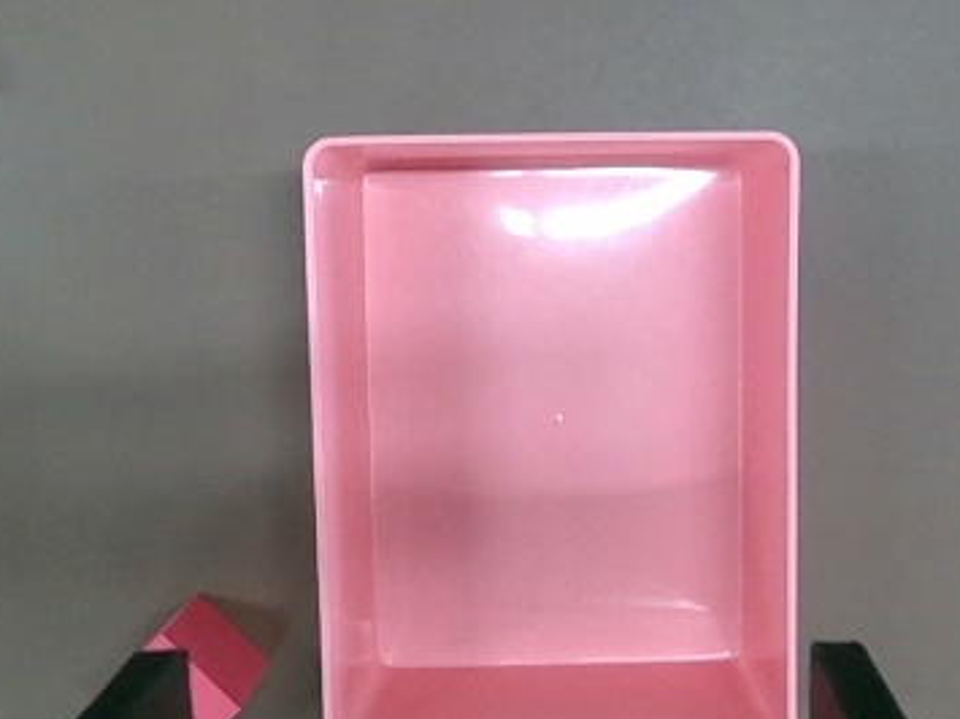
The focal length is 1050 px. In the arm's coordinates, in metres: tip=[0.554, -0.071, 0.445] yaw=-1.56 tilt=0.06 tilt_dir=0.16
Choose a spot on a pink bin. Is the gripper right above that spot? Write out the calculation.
Pink bin: at (550, 317)
Where the gripper would land: (552, 339)
Error right in the image ≈ -0.002 m
Error up in the image ≈ 0.012 m
Image right, in the arm's axes = (cos(yaw), sin(yaw)) = (cos(-1.56), sin(-1.56)) = (0.011, -1.000)
Image up, in the arm's axes = (-sin(yaw), cos(yaw)) = (1.000, 0.011)
Move = error right × image right + error up × image up = -0.002 × (0.011, -1.000) + 0.012 × (1.000, 0.011) = (0.012, 0.002) m
Goal = tip + move = (0.554, -0.071) + (0.012, 0.002) = (0.566, -0.069) m
Distance to move = √(0.012² + 0.002²) = 0.012 m
Lined up (within 0.02 m)? 0.012 < 0.02, so yes
